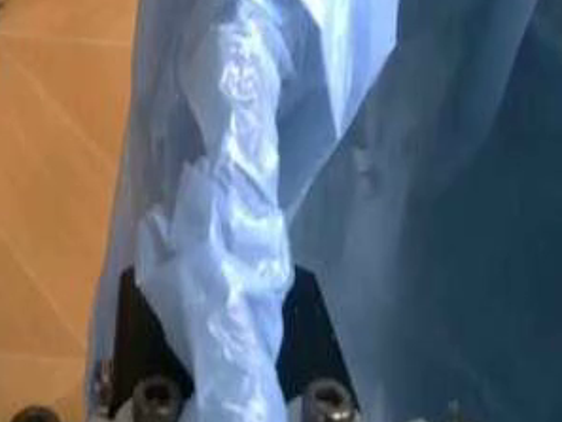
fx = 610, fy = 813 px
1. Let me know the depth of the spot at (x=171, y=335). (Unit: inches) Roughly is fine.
4in
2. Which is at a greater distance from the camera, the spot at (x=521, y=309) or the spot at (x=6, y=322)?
the spot at (x=6, y=322)
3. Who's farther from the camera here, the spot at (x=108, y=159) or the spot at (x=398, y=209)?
the spot at (x=108, y=159)
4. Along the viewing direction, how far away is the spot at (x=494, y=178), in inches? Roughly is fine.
9in
